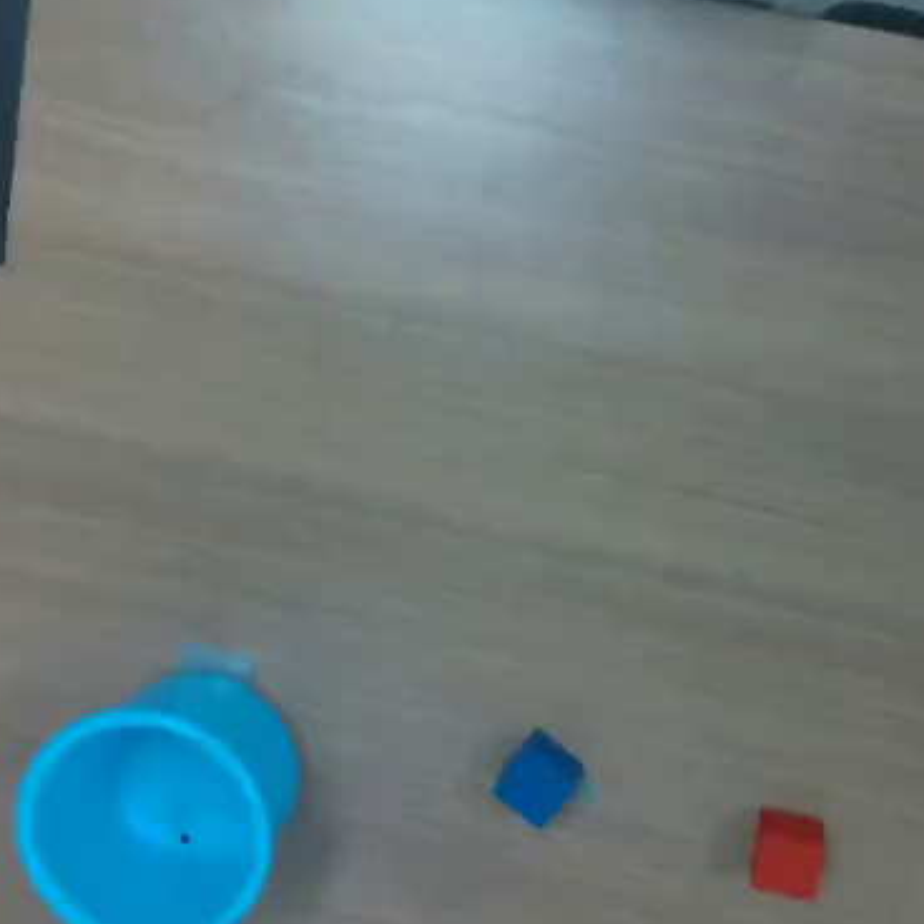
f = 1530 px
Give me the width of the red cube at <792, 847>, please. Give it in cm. 2.8cm.
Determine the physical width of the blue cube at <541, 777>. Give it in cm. 2.9cm.
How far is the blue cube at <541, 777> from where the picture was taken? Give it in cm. 61.2cm.
